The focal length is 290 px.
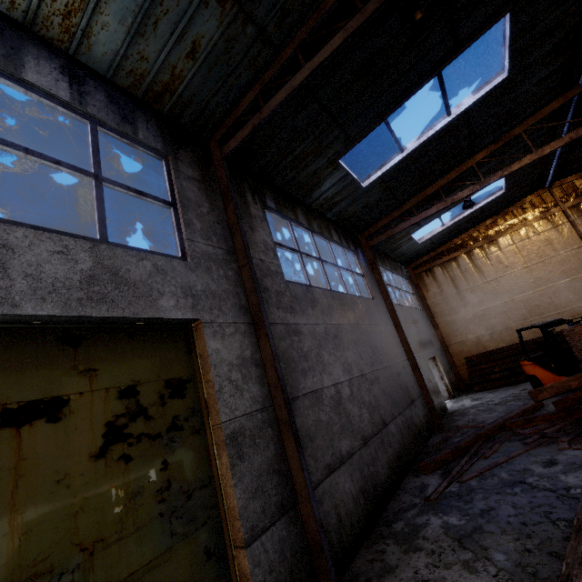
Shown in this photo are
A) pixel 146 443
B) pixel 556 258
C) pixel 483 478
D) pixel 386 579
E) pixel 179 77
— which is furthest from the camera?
pixel 556 258

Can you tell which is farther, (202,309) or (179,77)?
(179,77)

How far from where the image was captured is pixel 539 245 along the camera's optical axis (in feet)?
50.4

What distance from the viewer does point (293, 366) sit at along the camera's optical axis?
526cm

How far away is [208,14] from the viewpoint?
4.33 meters

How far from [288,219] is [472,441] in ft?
24.6

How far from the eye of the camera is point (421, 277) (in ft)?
61.1

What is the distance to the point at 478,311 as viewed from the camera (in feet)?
54.6

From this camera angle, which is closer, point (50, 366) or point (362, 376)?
point (50, 366)

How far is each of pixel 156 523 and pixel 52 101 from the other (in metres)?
5.09

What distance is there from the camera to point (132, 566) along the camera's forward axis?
2602 millimetres

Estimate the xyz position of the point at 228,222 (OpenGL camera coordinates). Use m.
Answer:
(-1.18, 1.30, -5.51)

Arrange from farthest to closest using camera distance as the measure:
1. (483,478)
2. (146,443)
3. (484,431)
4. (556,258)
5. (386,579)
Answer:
(556,258), (484,431), (483,478), (386,579), (146,443)

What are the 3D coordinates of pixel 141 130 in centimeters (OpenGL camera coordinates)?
(-241, 258, -468)

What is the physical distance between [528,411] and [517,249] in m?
10.7

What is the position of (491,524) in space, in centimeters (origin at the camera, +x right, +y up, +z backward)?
(300, -349, -436)

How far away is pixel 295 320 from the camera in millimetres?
5941

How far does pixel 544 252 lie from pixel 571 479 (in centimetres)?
1441

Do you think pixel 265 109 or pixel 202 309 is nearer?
pixel 202 309

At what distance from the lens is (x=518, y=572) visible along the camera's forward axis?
11.1 ft

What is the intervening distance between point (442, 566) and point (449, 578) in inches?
9.3

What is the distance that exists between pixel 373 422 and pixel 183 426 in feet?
15.8

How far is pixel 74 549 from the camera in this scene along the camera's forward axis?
237 centimetres
